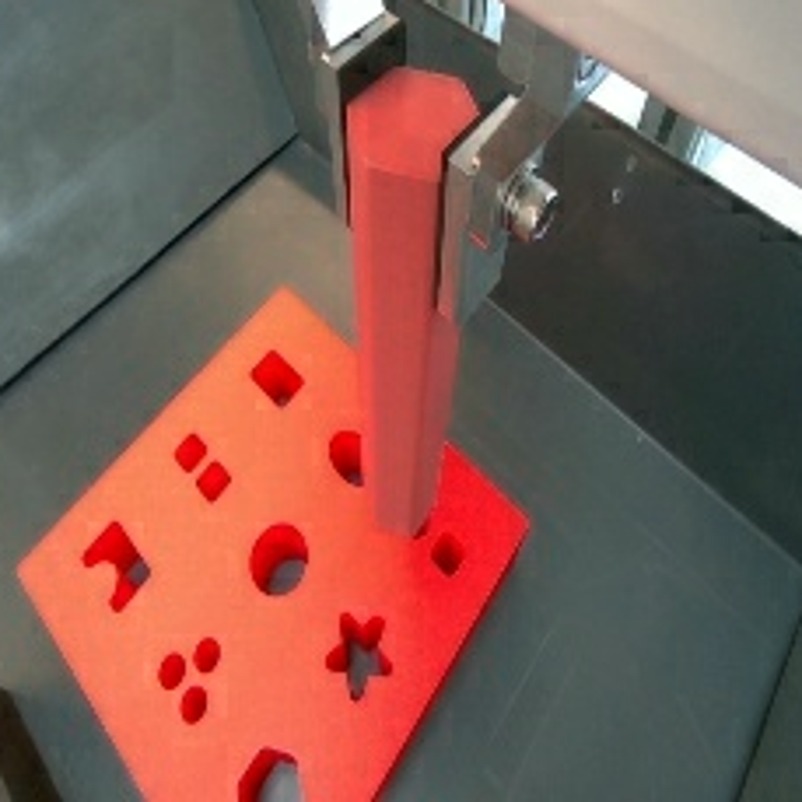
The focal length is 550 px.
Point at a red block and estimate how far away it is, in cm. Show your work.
Location: (169, 593)
Endpoints: (124, 457), (412, 728)
Size in pixels = √((412 − 124)² + (728 − 457)²) = 395 px
Real size ≈ 22.5 cm
Depth = focal length × real size ÷ size in pixels = 550 × 22.5 ÷ 395 = 31.3 cm
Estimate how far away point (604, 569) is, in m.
0.378
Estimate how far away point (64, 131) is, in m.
0.469
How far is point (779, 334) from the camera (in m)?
0.309
